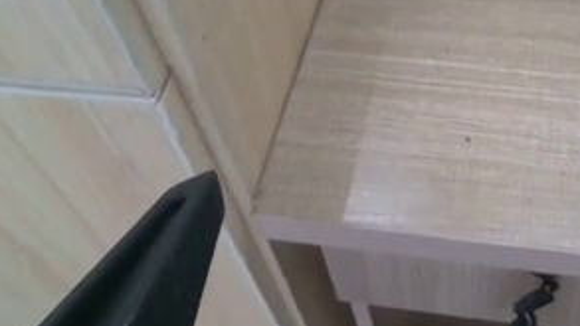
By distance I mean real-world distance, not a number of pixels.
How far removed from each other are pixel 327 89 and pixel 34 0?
18.9 cm

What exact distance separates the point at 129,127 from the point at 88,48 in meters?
0.044

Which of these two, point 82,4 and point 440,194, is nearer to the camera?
point 82,4

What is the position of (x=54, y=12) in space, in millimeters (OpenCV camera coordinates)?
(-79, -51, 240)

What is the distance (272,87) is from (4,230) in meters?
0.175

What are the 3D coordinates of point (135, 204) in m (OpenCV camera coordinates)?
(-0.077, 0.022, 0.340)

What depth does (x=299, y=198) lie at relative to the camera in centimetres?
35.1

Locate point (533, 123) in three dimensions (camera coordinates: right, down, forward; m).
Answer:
(0.137, -0.023, 0.351)

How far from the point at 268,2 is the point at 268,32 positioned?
1.5 cm

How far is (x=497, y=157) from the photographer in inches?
13.47

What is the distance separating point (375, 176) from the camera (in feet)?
1.145

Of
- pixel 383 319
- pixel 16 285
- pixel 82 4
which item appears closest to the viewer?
pixel 82 4

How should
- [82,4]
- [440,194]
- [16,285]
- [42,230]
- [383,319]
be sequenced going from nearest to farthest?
[82,4] → [440,194] → [42,230] → [16,285] → [383,319]

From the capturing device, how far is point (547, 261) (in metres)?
0.311

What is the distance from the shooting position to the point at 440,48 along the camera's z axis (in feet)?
1.301

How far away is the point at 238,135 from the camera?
0.328 meters

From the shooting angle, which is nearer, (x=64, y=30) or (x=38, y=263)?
(x=64, y=30)

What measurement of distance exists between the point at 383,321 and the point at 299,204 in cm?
25.7

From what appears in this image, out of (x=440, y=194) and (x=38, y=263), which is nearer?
(x=440, y=194)

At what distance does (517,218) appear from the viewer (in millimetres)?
318

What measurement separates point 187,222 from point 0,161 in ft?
0.813

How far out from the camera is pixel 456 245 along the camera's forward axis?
0.322 metres

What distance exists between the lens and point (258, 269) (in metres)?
0.392
